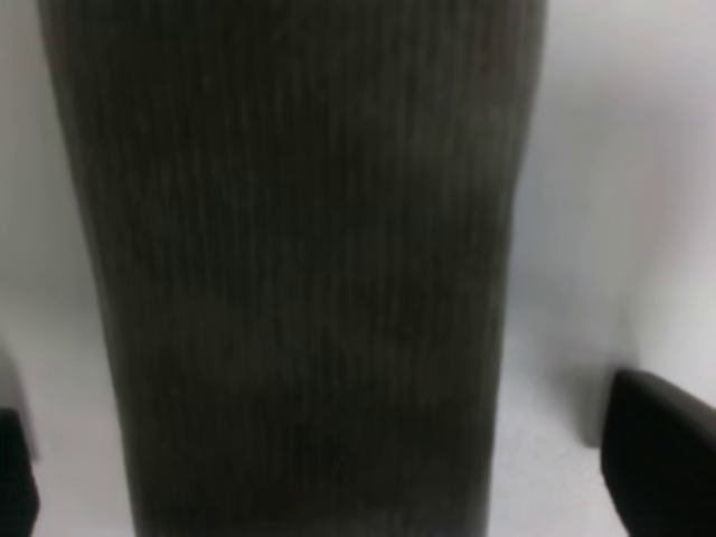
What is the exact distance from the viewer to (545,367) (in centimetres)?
12.4

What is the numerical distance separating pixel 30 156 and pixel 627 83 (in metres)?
0.09

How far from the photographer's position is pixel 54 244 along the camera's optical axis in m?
0.11

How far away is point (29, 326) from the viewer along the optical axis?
11.5 cm

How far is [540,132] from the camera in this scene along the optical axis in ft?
0.35

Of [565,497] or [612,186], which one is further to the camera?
[565,497]

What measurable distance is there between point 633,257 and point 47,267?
96 mm

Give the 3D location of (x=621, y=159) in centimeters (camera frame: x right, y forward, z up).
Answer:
(4.0, 10.9, 1.9)

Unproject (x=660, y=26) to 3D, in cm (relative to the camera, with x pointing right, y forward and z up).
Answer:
(4.3, 10.1, 3.7)

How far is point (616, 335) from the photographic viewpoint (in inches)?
4.81

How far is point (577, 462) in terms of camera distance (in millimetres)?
133

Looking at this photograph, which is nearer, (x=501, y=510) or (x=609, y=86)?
(x=609, y=86)

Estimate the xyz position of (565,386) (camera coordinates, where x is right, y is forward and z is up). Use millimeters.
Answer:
(37, 126, -19)

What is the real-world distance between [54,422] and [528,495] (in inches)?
3.54

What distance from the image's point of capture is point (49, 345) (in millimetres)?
117

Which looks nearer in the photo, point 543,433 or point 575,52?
point 575,52

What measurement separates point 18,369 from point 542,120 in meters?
0.10

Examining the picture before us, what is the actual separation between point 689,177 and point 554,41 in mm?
32

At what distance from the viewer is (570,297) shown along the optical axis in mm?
118

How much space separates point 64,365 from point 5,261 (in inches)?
0.79

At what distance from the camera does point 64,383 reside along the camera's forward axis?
0.393 ft
